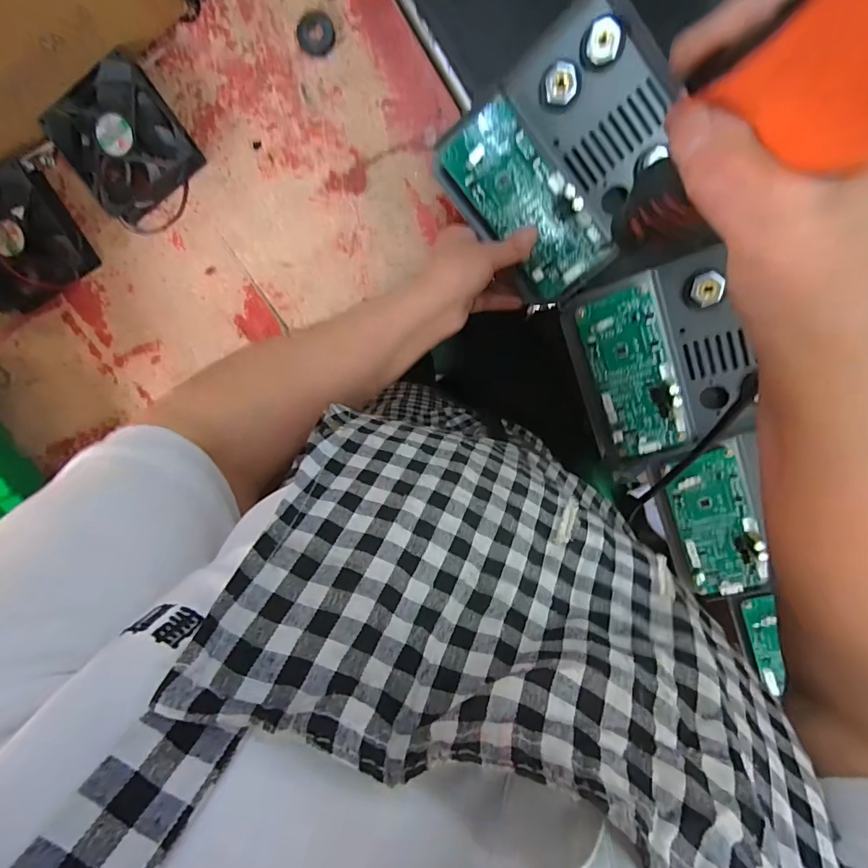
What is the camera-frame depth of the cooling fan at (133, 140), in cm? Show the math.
Edge pixels: (78, 83), (168, 198)
Real size across the line of sight ≈ 12.3 cm
Size in the image = √((168 − 78)² + (198 − 83)²) = 146 px
Focal length ≈ 440 px
Distance from the camera = focal length × real size / size in the image = 440 × 12.3 / 146 = 37.1 cm
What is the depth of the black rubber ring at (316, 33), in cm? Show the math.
Edge pixels: (317, 9), (317, 57)
Real size across the line of sight ≈ 4.0 cm
Size in the image = 57 − 9 = 48 px
Distance from the camera = focal length × real size / size in the image = 440 × 4.0 / 48 = 36.7 cm
